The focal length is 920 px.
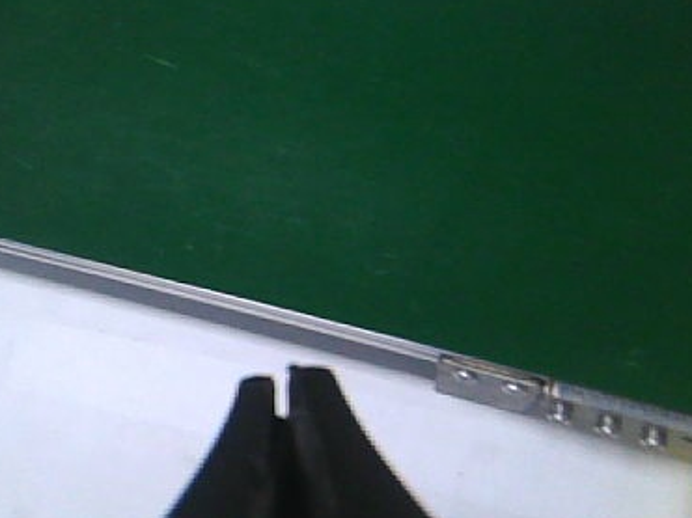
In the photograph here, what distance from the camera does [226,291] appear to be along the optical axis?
30.9 centimetres

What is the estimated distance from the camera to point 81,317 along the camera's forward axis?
1.260 feet

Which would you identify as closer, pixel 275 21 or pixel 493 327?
pixel 493 327

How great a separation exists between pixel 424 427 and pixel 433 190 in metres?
0.102

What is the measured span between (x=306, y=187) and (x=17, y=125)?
0.111m

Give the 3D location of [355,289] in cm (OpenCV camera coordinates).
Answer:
(0.3, 1.0, 30.7)

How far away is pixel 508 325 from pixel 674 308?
0.169 ft

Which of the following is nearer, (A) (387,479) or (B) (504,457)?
(A) (387,479)

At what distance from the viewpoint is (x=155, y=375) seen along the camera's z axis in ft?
1.234

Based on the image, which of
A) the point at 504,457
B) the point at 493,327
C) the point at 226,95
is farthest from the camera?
the point at 504,457

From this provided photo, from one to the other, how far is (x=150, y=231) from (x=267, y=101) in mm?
63

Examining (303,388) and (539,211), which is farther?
(539,211)

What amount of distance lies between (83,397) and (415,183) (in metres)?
0.166

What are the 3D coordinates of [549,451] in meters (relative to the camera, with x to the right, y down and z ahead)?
(0.076, 0.072, 0.361)

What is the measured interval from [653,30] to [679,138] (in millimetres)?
41

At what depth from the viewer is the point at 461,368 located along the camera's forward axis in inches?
11.93

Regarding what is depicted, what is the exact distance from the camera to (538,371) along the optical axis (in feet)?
0.975

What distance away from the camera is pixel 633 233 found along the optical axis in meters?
0.308

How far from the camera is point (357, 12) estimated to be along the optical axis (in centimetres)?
33.3

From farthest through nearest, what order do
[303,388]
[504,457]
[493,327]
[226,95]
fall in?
[504,457]
[226,95]
[493,327]
[303,388]

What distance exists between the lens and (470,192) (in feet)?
1.030

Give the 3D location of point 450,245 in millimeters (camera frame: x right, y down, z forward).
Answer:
(35, -5, 310)

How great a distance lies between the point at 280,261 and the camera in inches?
12.23
